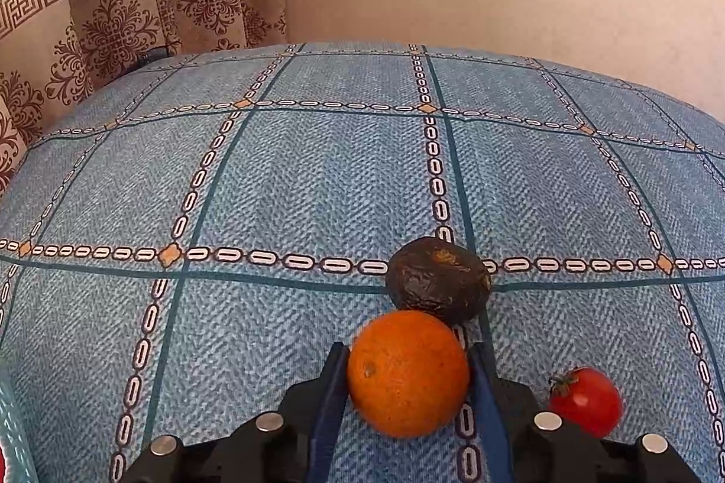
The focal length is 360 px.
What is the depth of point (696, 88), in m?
0.80
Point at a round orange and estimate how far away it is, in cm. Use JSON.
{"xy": [408, 373], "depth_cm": 9.6}
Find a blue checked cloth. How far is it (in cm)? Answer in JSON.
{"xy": [303, 182], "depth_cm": 17.3}
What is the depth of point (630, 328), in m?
0.14
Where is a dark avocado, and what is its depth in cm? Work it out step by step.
Pixel: (437, 278)
Edges: (388, 263), (488, 297)
Apparent size = sqrt((488 - 388)^2 + (297 - 263)^2) = 106 px
Physical size ≈ 3.7 cm
Distance = focal length * physical size / apparent size = 360 * 3.7 / 106 = 12.6 cm
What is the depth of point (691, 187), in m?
0.21
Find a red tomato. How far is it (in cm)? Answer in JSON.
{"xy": [585, 401], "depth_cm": 10.2}
